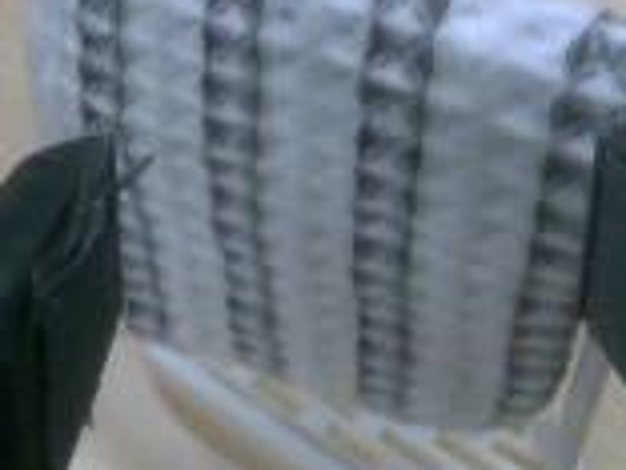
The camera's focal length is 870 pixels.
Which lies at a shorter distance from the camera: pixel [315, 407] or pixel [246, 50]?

Closer: pixel [246, 50]

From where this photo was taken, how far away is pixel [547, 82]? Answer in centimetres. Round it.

Depth: 15 centimetres.

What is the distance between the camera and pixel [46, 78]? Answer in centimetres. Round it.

Pixel [46, 78] sits about 20 centimetres away.

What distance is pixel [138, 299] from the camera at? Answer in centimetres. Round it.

Estimated at 25 centimetres.

